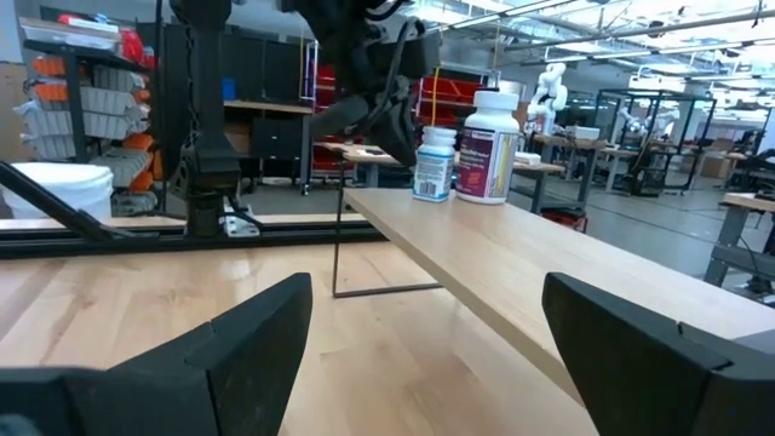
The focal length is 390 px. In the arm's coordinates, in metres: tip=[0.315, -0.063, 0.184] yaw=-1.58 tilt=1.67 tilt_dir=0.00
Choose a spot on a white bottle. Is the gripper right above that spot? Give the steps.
White bottle: at (434, 167)
Spot straight below the gripper: below the image
Offset right in the image ~ 0.040 m
Offset up in the image ~ 0.338 m
Image right, in the arm's axes = (cos(yaw), sin(yaw)) = (cos(-1.58), sin(-1.58)) = (-0.009, -1.000)
Image up, in the arm's axes = (-sin(yaw), cos(yaw)) = (1.000, -0.009)
Move = offset right * image right + offset up * image up = 0.040 * (-0.009, -1.000) + 0.338 * (1.000, -0.009) = (0.338, -0.043) m
Goal = tip + move = (0.315, -0.063) + (0.338, -0.043) = (0.653, -0.106) m
Distance to move = sqrt(0.338**2 + (-0.043)**2) = 0.341 m
Lined up (within 0.02 m)? 0.341 >= 0.02, so no
